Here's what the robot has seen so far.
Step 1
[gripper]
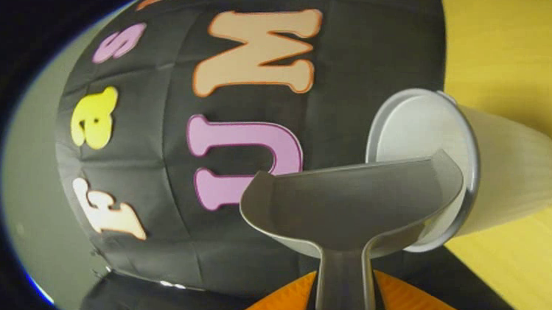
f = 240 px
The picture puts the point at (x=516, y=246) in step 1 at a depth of 19 cm.
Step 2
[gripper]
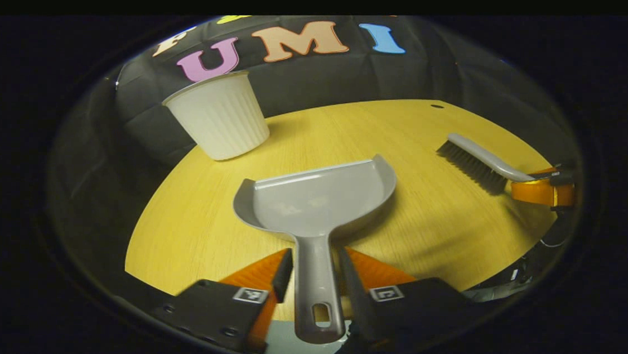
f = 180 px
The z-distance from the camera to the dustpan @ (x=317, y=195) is 23 cm.
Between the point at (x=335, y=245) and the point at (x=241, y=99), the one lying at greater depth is the point at (x=241, y=99).
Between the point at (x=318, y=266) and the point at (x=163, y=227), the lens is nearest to the point at (x=318, y=266).
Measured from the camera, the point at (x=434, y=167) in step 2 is 23 cm away.
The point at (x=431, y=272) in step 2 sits 11 cm from the camera.
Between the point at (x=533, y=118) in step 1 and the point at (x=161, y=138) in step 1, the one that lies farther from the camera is the point at (x=161, y=138) in step 1.
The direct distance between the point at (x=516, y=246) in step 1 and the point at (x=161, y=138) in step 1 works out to 74 cm.
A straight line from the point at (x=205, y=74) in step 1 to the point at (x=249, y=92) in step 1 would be 11 cm long.
